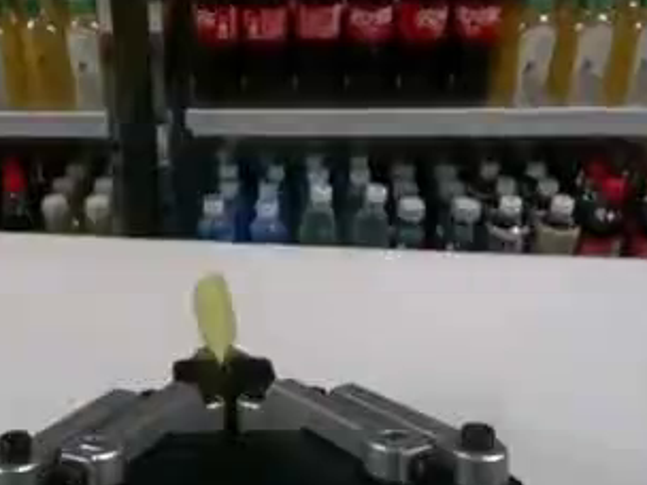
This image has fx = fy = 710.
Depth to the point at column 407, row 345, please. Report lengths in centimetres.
approx. 43.6 centimetres
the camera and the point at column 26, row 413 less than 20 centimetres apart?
no
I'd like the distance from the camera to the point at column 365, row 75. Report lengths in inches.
approx. 40.2 inches
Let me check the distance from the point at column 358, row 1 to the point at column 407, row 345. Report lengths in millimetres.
approx. 663 millimetres
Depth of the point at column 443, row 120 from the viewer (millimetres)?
approx. 1013 millimetres
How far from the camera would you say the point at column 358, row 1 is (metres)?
approx. 0.972 metres
